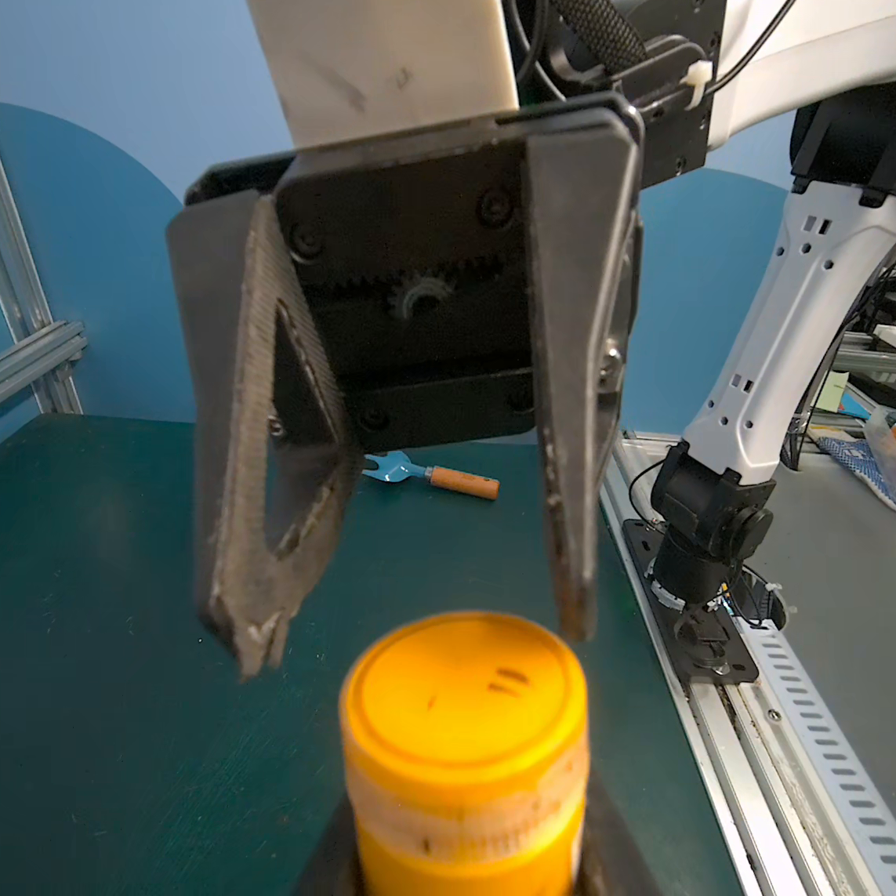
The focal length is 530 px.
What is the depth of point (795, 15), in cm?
22.2
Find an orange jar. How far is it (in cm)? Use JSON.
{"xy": [462, 753], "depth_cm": 5.9}
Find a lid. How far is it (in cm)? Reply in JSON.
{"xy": [458, 689], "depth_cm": 6.6}
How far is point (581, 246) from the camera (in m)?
0.096
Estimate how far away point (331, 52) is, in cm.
10.4
